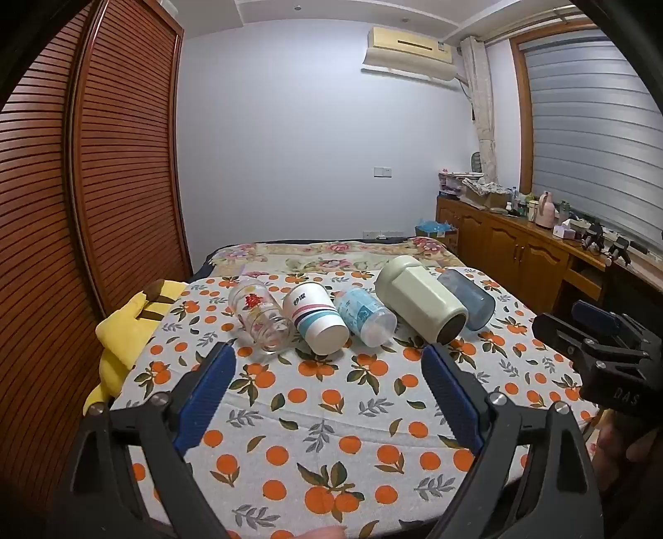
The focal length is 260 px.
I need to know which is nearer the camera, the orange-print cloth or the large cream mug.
That's the orange-print cloth.

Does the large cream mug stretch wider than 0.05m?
yes

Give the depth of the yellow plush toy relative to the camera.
Around 0.414m.

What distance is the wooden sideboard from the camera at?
Roughly 1.318m.

